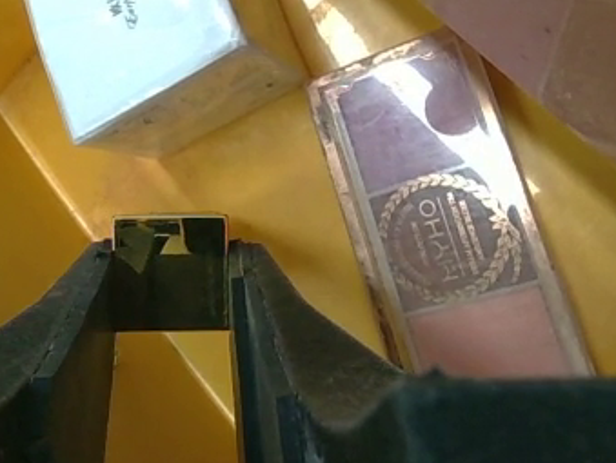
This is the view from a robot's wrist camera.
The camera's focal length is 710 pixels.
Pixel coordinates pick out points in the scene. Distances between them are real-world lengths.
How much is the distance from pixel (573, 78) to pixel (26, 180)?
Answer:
18.4 cm.
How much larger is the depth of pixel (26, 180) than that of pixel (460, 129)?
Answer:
3.8 cm.
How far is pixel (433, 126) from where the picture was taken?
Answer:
19.0 cm.
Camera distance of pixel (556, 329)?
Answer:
18.2 cm.
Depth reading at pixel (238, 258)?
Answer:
13.3 cm.
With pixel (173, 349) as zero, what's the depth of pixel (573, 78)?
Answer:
-12.9 cm.
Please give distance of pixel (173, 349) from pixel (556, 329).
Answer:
10.9 cm.
